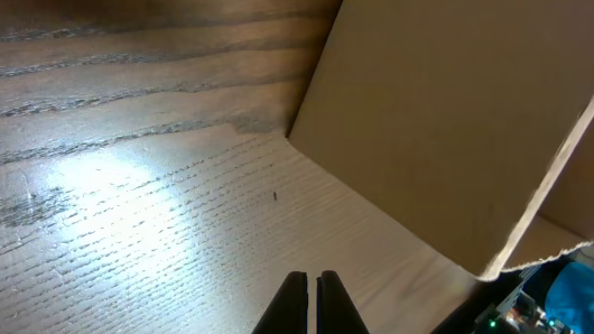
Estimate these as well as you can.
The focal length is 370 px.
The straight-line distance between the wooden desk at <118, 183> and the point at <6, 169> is 3 cm.
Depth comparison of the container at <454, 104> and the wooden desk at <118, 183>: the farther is the wooden desk.
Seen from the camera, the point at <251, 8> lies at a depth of 13 cm.
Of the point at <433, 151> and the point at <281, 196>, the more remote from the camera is the point at <281, 196>.
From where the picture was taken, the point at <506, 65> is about 10 cm away.
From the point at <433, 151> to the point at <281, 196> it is 9 cm.
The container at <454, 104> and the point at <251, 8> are 8 cm apart.
